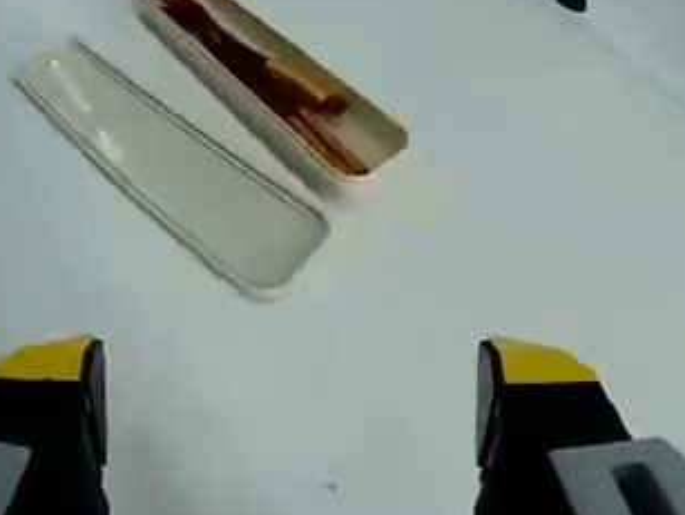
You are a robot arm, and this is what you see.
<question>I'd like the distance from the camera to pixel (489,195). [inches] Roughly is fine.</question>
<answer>about 10 in</answer>
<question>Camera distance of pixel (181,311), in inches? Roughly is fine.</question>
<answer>about 8 in</answer>
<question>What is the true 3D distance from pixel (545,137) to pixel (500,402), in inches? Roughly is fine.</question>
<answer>about 10 in</answer>
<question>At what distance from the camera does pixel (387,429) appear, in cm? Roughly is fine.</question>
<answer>about 19 cm</answer>
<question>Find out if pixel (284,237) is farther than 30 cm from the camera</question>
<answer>no</answer>
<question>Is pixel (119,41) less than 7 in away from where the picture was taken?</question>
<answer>no</answer>
